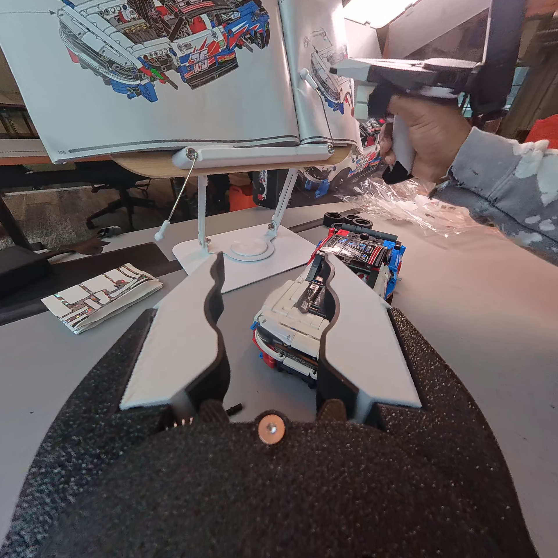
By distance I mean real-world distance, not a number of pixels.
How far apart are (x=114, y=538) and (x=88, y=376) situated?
1.65 inches

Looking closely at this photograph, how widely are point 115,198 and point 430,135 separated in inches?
122.92

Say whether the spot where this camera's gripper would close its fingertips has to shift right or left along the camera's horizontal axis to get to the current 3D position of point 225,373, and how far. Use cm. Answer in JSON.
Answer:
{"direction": "left", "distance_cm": 1.7}

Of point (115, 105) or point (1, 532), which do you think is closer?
point (1, 532)

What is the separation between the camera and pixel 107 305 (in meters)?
0.264

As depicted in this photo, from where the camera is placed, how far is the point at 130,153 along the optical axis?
21.9 cm

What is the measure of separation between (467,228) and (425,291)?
0.824 feet

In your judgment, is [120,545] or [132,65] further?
[132,65]

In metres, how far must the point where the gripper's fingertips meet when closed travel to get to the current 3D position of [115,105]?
0.201

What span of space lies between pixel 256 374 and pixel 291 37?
0.376m

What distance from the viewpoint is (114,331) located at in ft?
0.832

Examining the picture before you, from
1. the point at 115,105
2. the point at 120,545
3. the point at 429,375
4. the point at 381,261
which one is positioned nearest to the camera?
the point at 120,545

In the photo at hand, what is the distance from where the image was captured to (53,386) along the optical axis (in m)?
0.201

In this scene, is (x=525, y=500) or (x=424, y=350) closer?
(x=424, y=350)

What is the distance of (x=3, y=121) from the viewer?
2.435m

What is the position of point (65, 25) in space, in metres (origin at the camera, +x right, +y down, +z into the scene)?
(-0.167, -0.198, 0.183)

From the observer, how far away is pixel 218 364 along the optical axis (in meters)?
0.070

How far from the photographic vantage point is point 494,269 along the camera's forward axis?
1.319 feet

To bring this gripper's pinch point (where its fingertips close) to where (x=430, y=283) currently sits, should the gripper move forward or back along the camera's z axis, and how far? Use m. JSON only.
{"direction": "forward", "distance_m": 0.206}

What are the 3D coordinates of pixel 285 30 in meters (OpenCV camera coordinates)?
(0.007, -0.288, 0.272)

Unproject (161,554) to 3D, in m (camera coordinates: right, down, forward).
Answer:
(-0.018, 0.043, 0.037)

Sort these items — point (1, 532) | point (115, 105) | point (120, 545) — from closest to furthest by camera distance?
1. point (120, 545)
2. point (1, 532)
3. point (115, 105)

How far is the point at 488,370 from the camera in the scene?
0.238 meters

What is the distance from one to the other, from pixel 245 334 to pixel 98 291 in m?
0.195

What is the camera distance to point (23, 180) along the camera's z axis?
1.160 m

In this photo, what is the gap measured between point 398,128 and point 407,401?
1.110 feet

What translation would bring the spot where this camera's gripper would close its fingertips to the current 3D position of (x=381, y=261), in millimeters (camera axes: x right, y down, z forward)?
(116, -6, 112)
